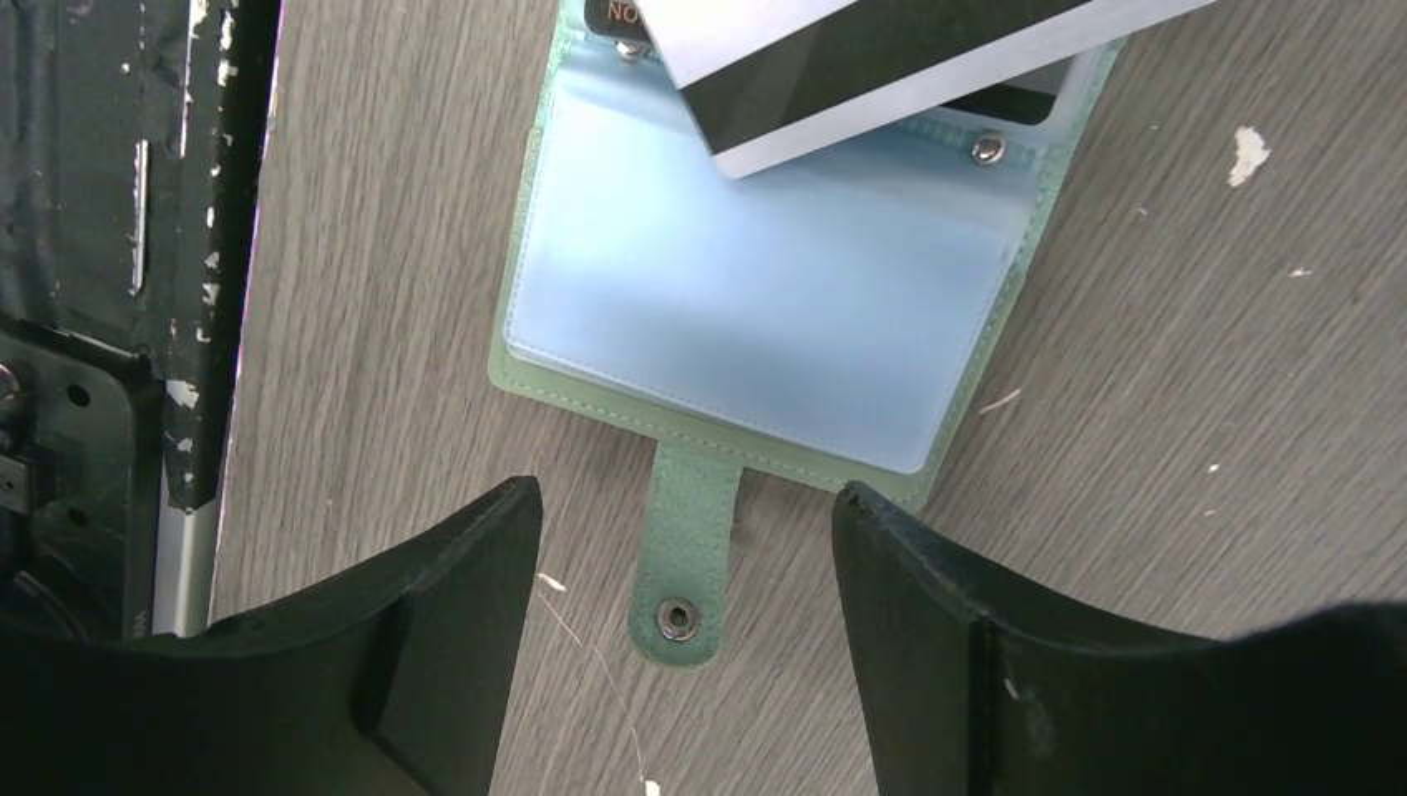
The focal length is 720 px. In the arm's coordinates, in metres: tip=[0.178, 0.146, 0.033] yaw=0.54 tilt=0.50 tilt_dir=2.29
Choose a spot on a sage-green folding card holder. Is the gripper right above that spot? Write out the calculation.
Sage-green folding card holder: at (754, 315)
Going straight down, the gripper lands at: (688, 458)
Gap right in the picture ≈ 0.014 m
Gap up in the picture ≈ 0.035 m
Picture right, in the arm's axes = (cos(yaw), sin(yaw)) = (cos(0.54), sin(0.54)) = (0.858, 0.514)
Picture up, in the arm's axes = (-sin(yaw), cos(yaw)) = (-0.514, 0.858)
Move = gap right × picture right + gap up × picture up = 0.014 × (0.858, 0.514) + 0.035 × (-0.514, 0.858) = (-0.006, 0.037) m
Target = tip + move = (0.178, 0.146) + (-0.006, 0.037) = (0.172, 0.183) m
Distance to move = √((-0.006)² + 0.037²) = 0.037 m
Lined up (within 0.02 m)? 0.037 ≥ 0.02, so no
